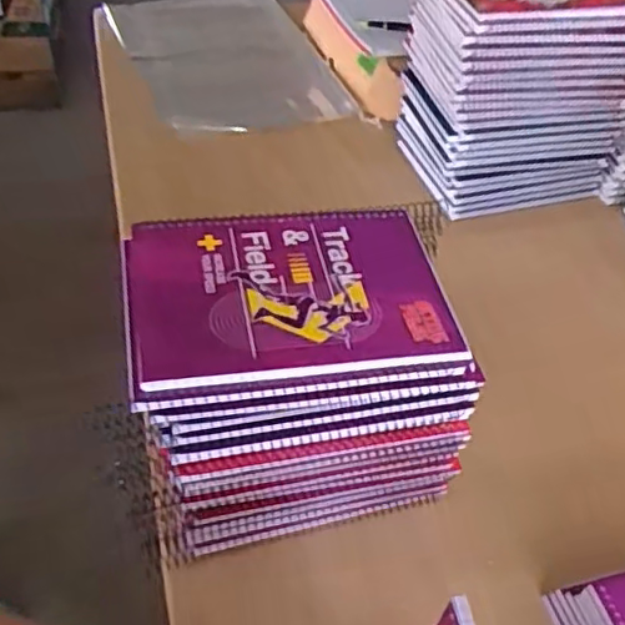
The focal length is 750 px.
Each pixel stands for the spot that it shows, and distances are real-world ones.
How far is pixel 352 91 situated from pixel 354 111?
5.1 centimetres

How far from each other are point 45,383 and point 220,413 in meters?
1.766

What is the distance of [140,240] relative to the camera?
1.769 ft

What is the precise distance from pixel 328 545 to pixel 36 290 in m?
1.943

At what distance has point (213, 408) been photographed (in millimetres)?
452

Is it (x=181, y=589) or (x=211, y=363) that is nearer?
(x=211, y=363)

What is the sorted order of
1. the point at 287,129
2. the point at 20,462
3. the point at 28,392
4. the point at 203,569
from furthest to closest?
the point at 28,392
the point at 20,462
the point at 287,129
the point at 203,569

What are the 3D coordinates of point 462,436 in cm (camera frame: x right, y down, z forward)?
(10.8, 8.9, 53.8)

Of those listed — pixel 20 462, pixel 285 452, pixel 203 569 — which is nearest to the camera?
pixel 285 452

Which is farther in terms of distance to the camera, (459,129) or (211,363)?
(459,129)

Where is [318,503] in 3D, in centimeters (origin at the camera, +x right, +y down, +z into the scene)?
(0.5, 14.4, 56.3)

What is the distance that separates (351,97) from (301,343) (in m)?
0.731

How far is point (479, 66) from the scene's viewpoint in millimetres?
787

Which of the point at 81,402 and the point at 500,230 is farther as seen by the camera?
the point at 81,402

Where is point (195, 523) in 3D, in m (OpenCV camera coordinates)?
(-0.085, 0.152, 0.543)

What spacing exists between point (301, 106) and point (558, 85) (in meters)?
0.407

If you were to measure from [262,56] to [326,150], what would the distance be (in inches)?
10.11

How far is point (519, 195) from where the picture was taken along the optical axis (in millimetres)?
934

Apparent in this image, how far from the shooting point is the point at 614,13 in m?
0.781

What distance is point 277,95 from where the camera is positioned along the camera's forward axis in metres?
1.178

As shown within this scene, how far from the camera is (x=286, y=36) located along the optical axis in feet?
4.182

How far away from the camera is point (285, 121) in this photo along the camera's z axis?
1125 mm

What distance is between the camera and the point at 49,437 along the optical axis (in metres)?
1.906
